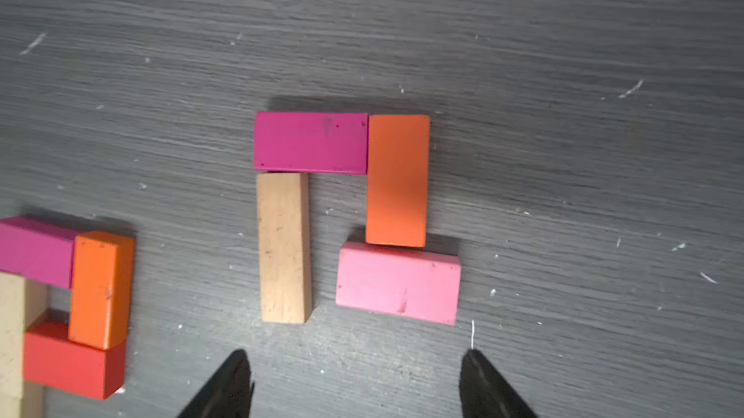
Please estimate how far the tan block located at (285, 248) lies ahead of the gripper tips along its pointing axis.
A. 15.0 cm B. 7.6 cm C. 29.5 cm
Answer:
B
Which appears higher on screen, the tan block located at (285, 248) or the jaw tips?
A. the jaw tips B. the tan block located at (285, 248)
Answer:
B
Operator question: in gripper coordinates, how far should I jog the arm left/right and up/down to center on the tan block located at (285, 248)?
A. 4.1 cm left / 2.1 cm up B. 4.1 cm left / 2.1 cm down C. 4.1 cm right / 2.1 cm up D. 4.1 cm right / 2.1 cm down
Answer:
B
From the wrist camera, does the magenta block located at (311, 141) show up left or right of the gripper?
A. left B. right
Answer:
A
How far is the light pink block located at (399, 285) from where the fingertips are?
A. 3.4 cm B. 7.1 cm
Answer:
B
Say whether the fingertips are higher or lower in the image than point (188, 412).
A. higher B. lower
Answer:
A
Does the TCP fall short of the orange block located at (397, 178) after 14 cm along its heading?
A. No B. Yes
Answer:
A
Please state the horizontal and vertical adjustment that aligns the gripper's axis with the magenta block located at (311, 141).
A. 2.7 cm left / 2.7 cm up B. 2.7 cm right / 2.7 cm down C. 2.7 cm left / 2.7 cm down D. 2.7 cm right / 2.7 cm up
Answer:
A
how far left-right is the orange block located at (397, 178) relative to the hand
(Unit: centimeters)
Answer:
1.6 cm right
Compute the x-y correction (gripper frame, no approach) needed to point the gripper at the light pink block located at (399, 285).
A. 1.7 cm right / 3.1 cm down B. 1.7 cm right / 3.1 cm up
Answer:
A
